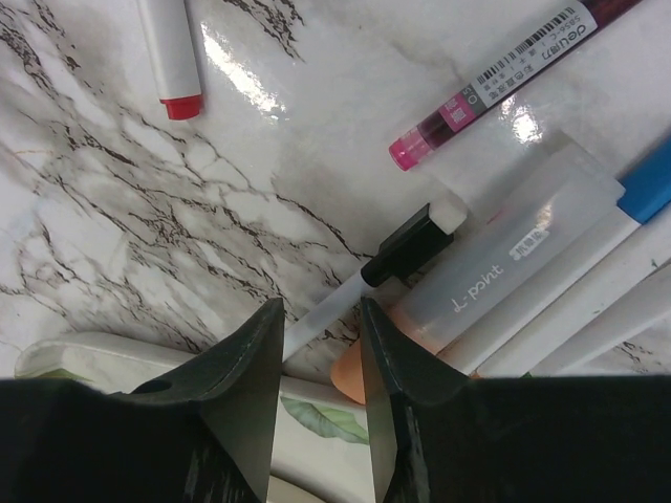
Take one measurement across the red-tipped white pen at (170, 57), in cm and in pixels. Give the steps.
True size ~ 1.3 cm
Endpoints: (150, 62), (194, 53)
Apparent size = sqrt((194 - 150)**2 + (62 - 53)**2) = 45 px
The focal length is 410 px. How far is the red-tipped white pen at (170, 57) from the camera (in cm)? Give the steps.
Depth = focal length * true size / apparent size = 410 * 1.3 / 45 = 11.8 cm
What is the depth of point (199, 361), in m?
0.09
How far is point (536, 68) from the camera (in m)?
0.11
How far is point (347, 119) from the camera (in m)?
0.13
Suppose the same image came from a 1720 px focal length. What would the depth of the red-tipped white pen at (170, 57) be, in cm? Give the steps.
Depth = focal length * true size / apparent size = 1720 * 1.3 / 45 = 49.7 cm
